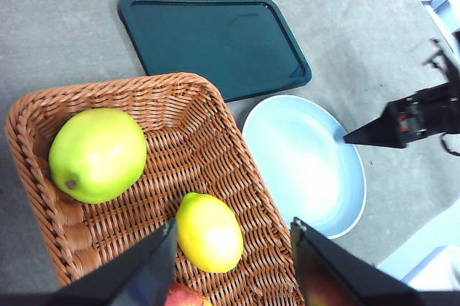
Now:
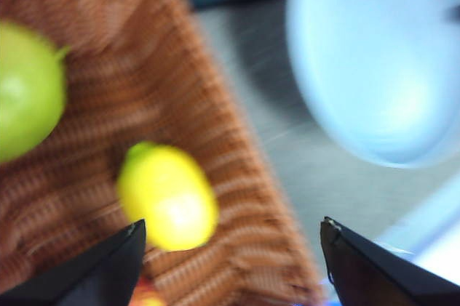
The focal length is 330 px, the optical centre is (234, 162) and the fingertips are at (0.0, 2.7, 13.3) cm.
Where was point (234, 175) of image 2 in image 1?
[254, 217]
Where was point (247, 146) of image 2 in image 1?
[263, 195]
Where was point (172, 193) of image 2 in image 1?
[218, 225]
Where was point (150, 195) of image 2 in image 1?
[201, 227]
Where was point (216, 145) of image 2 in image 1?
[241, 195]
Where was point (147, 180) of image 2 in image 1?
[199, 216]
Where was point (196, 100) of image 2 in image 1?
[228, 162]
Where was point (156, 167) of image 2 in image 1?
[206, 207]
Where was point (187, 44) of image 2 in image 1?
[228, 122]
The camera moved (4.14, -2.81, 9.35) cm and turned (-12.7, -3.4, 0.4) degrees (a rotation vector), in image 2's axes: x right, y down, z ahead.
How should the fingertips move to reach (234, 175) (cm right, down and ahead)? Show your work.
Same point in image 1: (254, 217)
Lens distortion: small
Corrected for the turn = (254, 217) rotated by (12.7, 3.4, -0.4) degrees = (274, 143)
Disparity in x = 274 - 234 = 40 px
Pixels from centre = 274 - 234 = 40 px
Depth = (focal length · move right - pixels from centre · move ahead) / disparity = (330 · 4.14 - 40 · 9.35) / 40 = (1366.2 - 374) / 40 = 992.2 / 40 = 24.8 cm
Right of the camera = (x - centre x) · depth / focal length = (234 - 234) · 24.8 / 330 = 0.0 cm
Down from the camera = (y - centre y) · depth / focal length = (175 - 162) · 24.8 / 330 = 1.0 cm
From the fingertips = (right, down, depth) - fingertips = (0.0, 1.0, 24.8) - (0.0, 2.7, 13.3) = (0.0, -1.7, 11.5) cm
If I closed now, would that point be between the fingertips? no
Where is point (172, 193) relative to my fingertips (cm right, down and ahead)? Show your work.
Same point in image 1: (218, 225)
Lens distortion: small
Corrected for the turn = (218, 225) rotated by (12.7, 3.4, -0.4) degrees = (238, 151)
Disparity in x = 238 - 172 = 66 px
Pixels from centre = 238 - 234 = 4 px
Depth = (focal length · move right - pixels from centre · move ahead) / disparity = (330 · 4.14 - 4 · 9.35) / 66 = (1366.2 - 37.4) / 66 = 1328.8 / 66 = 20.1 cm
Right of the camera = (x - centre x) · depth / focal length = (172 - 234) · 20.1 / 330 = -3.8 cm
Down from the camera = (y - centre y) · depth / focal length = (193 - 162) · 20.1 / 330 = 1.9 cm
From the fingertips = (right, down, depth) - fingertips = (-3.8, 1.9, 20.1) - (0.0, 2.7, 13.3) = (-3.8, -0.8, 6.8) cm
If I closed now, would that point be between the fingertips? no
